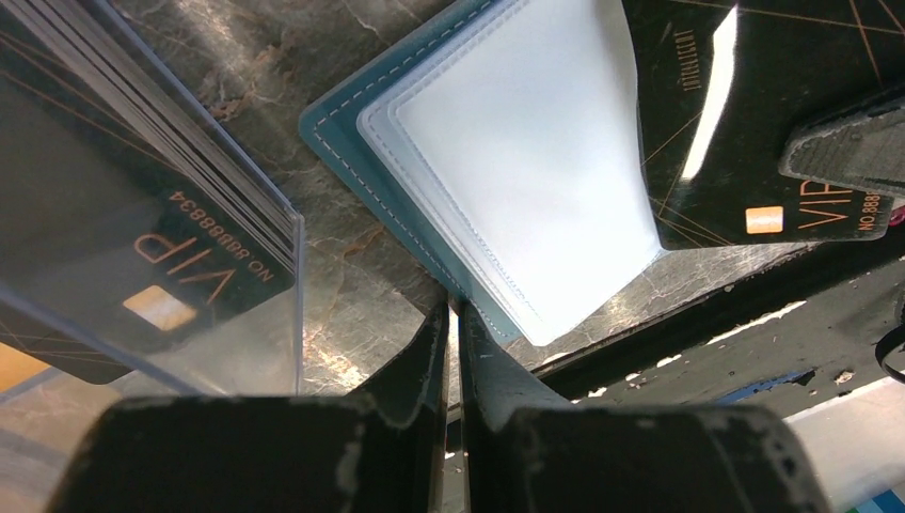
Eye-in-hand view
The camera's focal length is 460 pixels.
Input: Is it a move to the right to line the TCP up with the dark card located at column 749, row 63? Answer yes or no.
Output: yes
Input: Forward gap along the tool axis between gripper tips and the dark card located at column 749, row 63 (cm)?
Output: 1.2 cm
